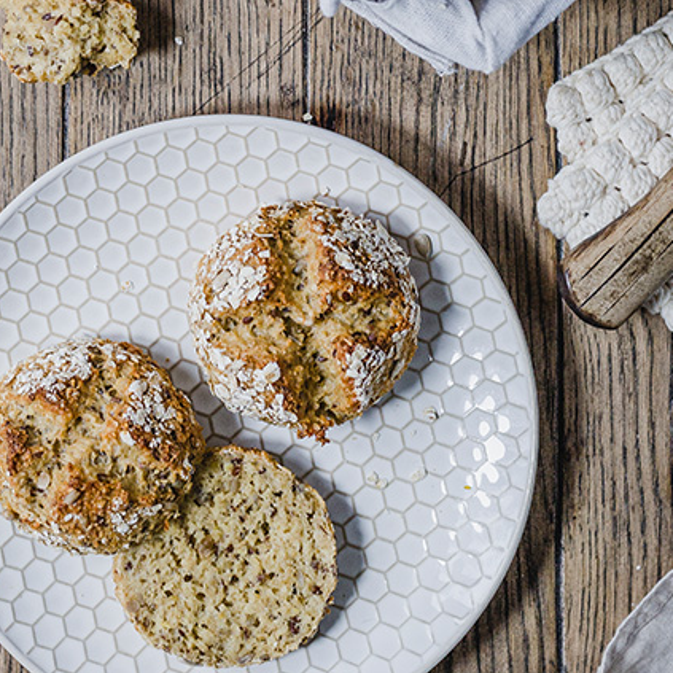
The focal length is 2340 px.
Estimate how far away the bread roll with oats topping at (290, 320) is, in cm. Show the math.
Edges: (318, 198), (318, 441)
Physical span ≈ 8.8 cm
Span in pixels = 441 − 198 = 243 px
Depth = focal length × physical span / span in pixels = 2340 × 8.8 / 243 = 84.7 cm
